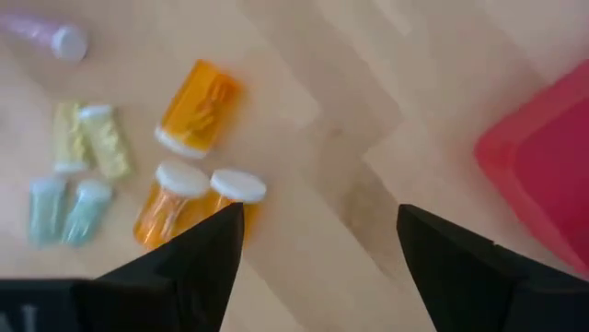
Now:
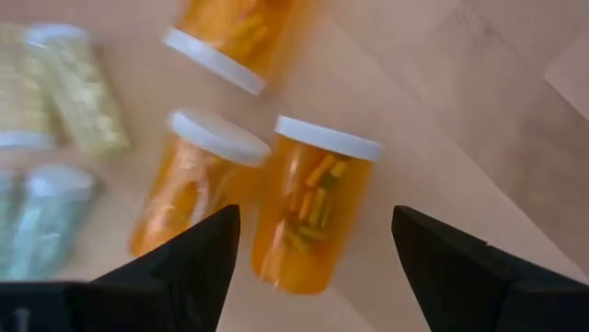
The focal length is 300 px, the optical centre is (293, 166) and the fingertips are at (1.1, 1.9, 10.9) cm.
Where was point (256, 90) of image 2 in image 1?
[201, 156]
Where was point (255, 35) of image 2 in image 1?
[205, 121]
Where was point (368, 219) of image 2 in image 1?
[265, 229]
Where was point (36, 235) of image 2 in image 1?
[78, 218]
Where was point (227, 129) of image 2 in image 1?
[186, 176]
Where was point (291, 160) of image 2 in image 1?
[218, 198]
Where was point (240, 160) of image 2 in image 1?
[190, 196]
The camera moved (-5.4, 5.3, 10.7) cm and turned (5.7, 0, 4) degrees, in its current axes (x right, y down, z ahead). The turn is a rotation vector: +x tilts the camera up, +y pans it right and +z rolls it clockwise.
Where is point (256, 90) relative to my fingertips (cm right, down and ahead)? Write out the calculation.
Match in image 1: (201, 156)
Lens distortion: small
With the camera's turn undone = (201, 156) rotated by (-5.7, 0, -4) degrees = (201, 192)
Disparity in y = 192 − 90 = 102 px
Pixels from centre = 192 − 166 = 26 px
Depth = (focal length × move down − pixels from centre × move ahead) / disparity = (300 × 5.3 − 26 × 10.7) / 102 = (1590 − 278.2) / 102 = 1311.8 / 102 = 12.9 cm
Right of the camera = (x − centre x) × depth / focal length = (256 − 293) × 12.9 / 300 = -1.6 cm
Down from the camera = (y − centre y) × depth / focal length = (90 − 166) × 12.9 / 300 = -3.3 cm
From the fingertips = (right, down, depth) − fingertips = (-1.6, -3.3, 12.9) − (1.1, 1.9, 10.9) = (-2.7, -5.2, 2.0) cm
Is that point where the fingertips would close? no
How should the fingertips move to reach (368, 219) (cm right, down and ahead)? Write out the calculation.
Match in image 1: (265, 229)
Lens distortion: small
With the camera's turn undone = (265, 229) rotated by (-5.7, 0, -4) degrees = (270, 263)
Disparity in x = 270 − 368 = -98 px
Pixels from centre = 270 − 293 = -23 px
Depth = (focal length × move right − pixels from centre × move ahead) / disparity = (300 × (-5.4) − (-23) × 10.7) / (-98) = (-1620 − (-246.1)) / (-98) = -1373.9 / (-98) = 14.0 cm
Right of the camera = (x − centre x) × depth / focal length = (368 − 293) × 14.0 / 300 = 3.5 cm
Down from the camera = (y − centre y) × depth / focal length = (219 − 166) × 14.0 / 300 = 2.5 cm
From the fingertips = (right, down, depth) − fingertips = (3.5, 2.5, 14.0) − (1.1, 1.9, 10.9) = (2.4, 0.6, 3.1) cm
Is that point where the fingertips would close? no
